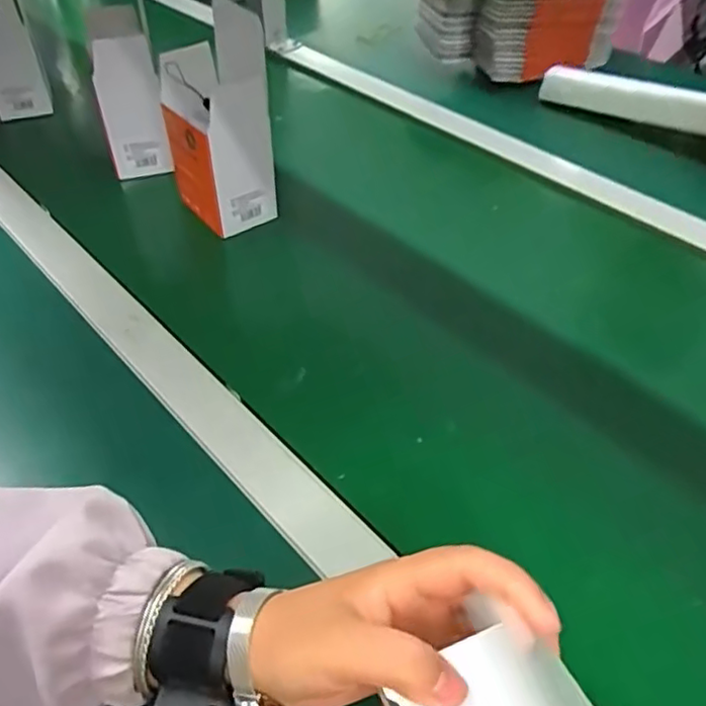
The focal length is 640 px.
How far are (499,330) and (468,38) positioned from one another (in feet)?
1.543

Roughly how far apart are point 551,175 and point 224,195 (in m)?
0.348

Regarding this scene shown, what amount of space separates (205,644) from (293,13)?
3.719 feet

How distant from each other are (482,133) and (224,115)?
31.0 cm

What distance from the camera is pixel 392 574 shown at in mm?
254

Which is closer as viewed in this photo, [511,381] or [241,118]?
[511,381]

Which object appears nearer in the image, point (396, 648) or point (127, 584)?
point (396, 648)

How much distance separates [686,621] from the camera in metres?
0.356

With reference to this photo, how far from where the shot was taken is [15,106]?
2.529ft

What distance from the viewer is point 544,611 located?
8.91 inches

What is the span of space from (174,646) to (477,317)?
1.088ft

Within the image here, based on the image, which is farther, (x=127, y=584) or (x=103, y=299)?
(x=103, y=299)

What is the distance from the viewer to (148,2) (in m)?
1.049

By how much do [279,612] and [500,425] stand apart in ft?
0.785

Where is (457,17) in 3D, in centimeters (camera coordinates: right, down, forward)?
(11.9, -38.8, 77.5)

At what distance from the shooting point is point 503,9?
0.758 metres

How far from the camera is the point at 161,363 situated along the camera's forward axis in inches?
18.95

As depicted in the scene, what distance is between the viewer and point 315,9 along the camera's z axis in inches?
45.39

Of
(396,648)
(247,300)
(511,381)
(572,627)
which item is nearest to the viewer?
(396,648)

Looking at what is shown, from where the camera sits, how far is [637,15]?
99.8cm

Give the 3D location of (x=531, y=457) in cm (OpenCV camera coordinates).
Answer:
(11.8, 7.1, 43.4)

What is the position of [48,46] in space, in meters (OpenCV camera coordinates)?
(-0.473, -0.473, 0.989)

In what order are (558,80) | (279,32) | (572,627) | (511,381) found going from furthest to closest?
(279,32) > (558,80) > (511,381) > (572,627)
